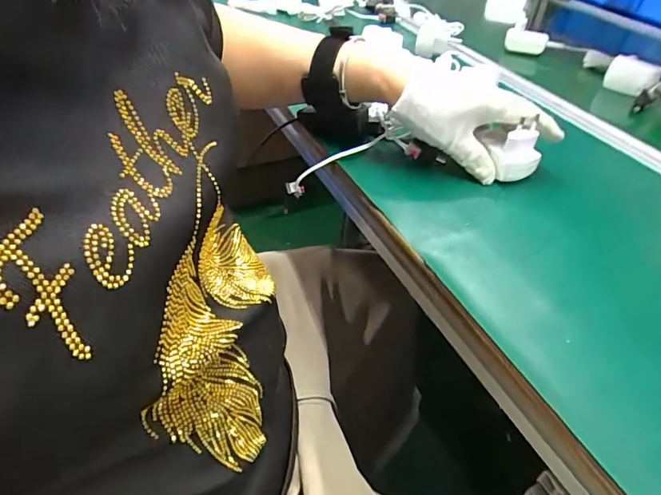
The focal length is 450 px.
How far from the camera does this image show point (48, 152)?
15.5 cm

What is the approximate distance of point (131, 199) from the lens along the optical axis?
0.582 ft

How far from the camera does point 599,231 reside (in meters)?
0.532

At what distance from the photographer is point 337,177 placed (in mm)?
443

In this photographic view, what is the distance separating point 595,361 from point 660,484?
10.9 centimetres

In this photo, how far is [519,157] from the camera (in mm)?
407

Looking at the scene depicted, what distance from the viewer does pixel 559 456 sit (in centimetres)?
26.7

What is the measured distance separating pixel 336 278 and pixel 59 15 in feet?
1.490

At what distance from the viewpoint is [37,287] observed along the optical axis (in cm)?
13.7

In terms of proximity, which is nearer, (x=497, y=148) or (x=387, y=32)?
(x=497, y=148)

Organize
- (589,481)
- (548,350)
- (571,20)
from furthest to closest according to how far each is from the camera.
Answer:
(571,20) → (548,350) → (589,481)

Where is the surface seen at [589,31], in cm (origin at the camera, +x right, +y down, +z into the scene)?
(48.3, -40.3, 84.1)

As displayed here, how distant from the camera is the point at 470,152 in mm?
400

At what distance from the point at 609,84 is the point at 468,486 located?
32.42 inches

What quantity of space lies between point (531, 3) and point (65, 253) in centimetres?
115.0

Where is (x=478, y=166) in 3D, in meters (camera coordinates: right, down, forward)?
(0.133, -0.073, 0.405)

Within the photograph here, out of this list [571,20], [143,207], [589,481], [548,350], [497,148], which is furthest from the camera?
[571,20]

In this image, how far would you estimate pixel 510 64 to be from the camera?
2.803ft

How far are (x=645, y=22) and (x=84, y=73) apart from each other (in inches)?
38.12

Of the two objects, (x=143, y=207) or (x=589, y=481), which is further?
(x=589, y=481)

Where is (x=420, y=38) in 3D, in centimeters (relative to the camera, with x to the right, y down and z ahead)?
(12.9, -30.1, 65.0)

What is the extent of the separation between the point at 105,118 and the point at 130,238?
5.4 cm

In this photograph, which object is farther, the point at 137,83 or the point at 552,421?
the point at 552,421
